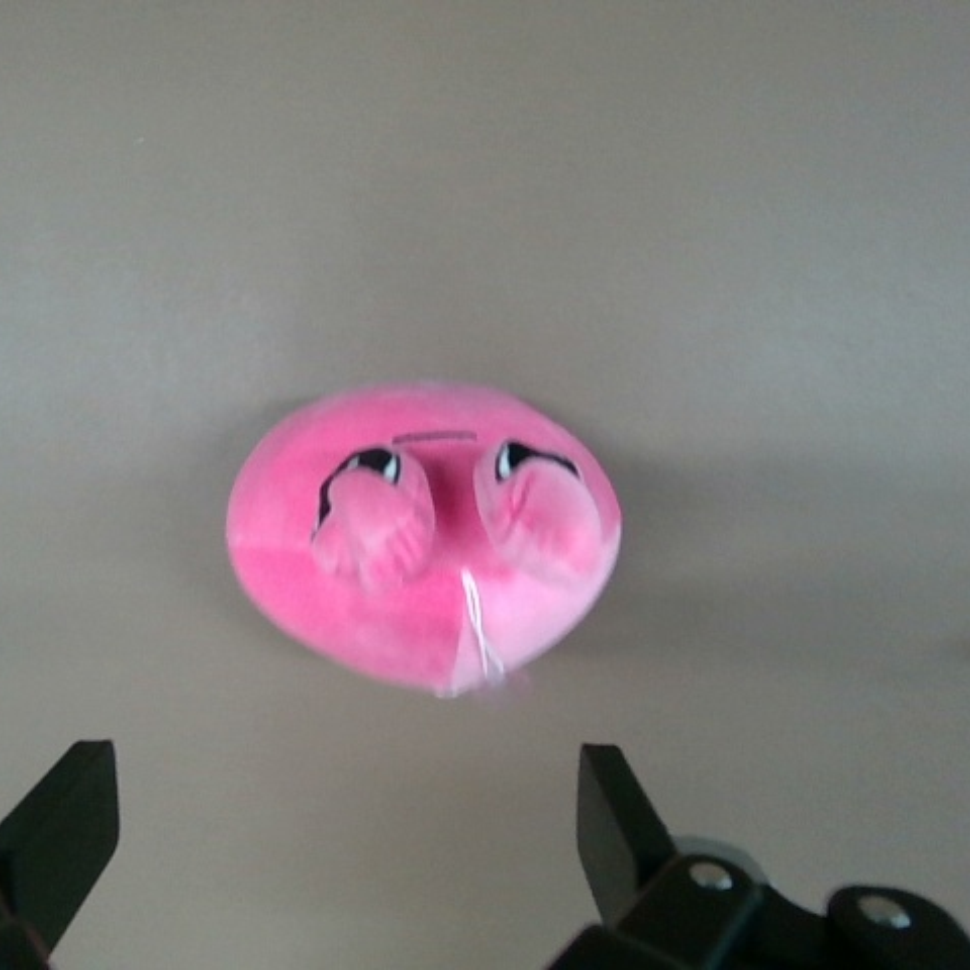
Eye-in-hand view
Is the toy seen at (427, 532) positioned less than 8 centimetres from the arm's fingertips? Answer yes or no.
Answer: no
